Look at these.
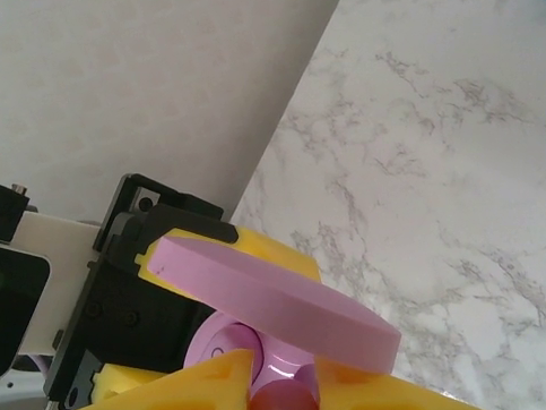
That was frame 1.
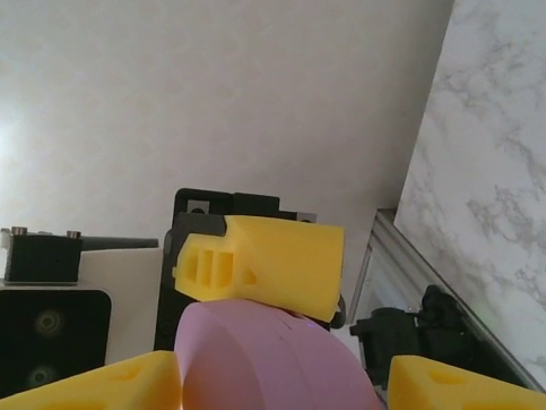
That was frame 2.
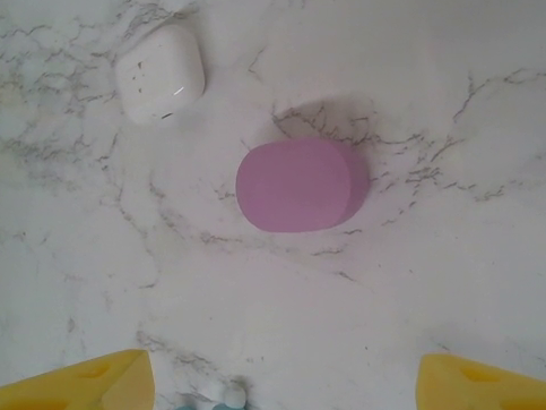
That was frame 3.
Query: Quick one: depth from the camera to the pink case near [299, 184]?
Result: approximately 18.6 centimetres
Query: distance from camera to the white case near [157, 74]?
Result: approximately 23.8 centimetres
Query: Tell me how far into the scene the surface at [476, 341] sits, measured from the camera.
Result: approximately 17.6 centimetres
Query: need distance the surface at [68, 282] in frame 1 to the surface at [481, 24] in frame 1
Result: approximately 46.8 centimetres
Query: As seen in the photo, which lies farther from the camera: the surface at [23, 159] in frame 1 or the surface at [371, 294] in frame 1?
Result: the surface at [23, 159] in frame 1
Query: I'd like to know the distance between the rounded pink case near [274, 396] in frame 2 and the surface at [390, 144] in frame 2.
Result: approximately 71.9 centimetres
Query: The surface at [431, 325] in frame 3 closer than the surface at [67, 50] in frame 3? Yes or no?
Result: yes
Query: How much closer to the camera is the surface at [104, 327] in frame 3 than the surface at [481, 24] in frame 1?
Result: 13.5 centimetres
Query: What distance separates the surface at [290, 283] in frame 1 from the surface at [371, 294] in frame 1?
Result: approximately 42.0 centimetres
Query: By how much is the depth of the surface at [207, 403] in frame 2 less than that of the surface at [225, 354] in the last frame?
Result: 16.7 centimetres
